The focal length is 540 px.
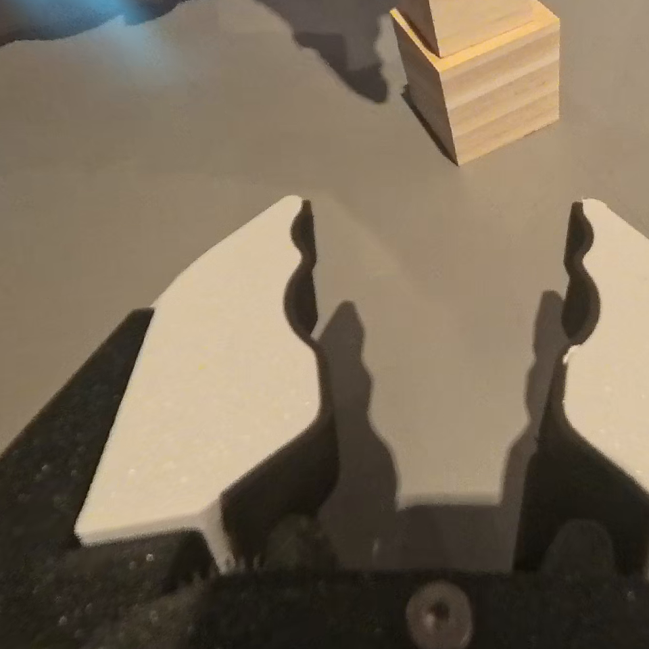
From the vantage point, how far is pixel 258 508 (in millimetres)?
73

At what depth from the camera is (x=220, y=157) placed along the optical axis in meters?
0.276

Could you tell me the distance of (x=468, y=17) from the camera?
17.1 cm

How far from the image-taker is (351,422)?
18.8cm

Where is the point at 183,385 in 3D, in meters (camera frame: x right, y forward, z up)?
(-0.018, 0.084, -0.007)

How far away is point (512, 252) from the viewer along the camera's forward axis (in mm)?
195

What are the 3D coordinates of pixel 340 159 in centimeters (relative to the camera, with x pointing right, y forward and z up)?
(0.9, 24.8, 7.8)

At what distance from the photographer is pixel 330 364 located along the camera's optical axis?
201mm

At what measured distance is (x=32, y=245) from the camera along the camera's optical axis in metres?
0.286

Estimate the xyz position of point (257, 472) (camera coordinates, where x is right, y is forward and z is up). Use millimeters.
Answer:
(-7, 72, -17)

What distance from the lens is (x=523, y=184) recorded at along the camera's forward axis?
0.678ft

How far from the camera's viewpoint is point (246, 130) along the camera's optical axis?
27.9cm
